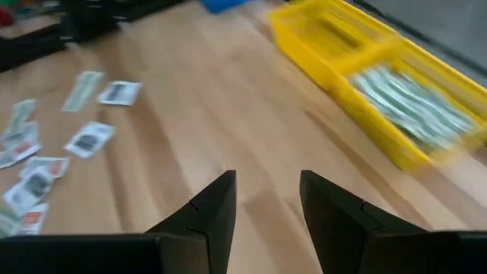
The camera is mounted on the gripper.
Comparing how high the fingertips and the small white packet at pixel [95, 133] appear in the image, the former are lower.
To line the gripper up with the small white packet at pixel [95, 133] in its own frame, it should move 0.231 meters left and 0.065 meters down.
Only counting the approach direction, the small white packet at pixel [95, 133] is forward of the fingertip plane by 0.237 meters.
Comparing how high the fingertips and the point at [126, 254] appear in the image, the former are higher.
